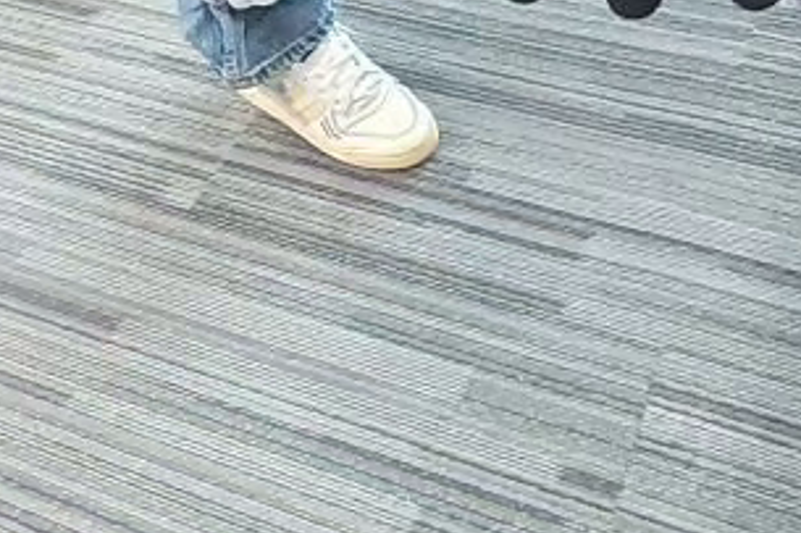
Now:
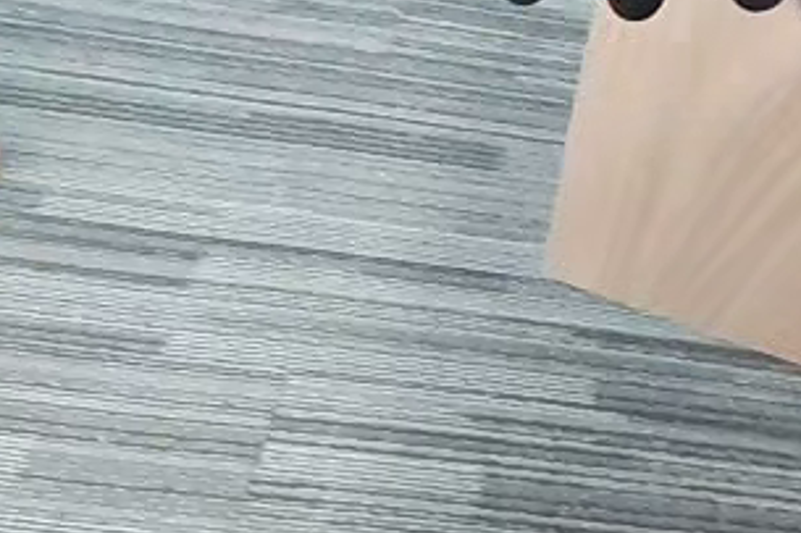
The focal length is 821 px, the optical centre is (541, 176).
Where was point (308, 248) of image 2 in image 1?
[677, 239]
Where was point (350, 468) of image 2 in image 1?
[718, 441]
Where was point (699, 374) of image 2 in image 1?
out of view
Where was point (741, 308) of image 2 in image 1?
out of view
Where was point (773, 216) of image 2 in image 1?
out of view
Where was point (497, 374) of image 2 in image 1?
out of view
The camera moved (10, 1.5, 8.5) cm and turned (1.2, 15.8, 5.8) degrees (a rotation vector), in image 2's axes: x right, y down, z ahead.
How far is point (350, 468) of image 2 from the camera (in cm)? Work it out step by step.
Same point in image 1: (718, 441)
Lens distortion: small
Corrected for the turn = (718, 441) rotated by (-1.2, -15.8, -5.8) degrees = (516, 446)
Disparity in x = 516 - 350 = 166 px
Pixels from centre = 516 - 541 = -25 px
Depth = (focal length · move right - pixels from centre · move ahead) / disparity = (821 · 10 - (-25) · 8.5) / 166 = (8210 - (-212.5)) / 166 = 8422.5 / 166 = 50.7 cm
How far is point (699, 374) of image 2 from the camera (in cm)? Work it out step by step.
Same point in image 1: out of view, so can't triangulate
Depth by eye ≈ 54.4 cm
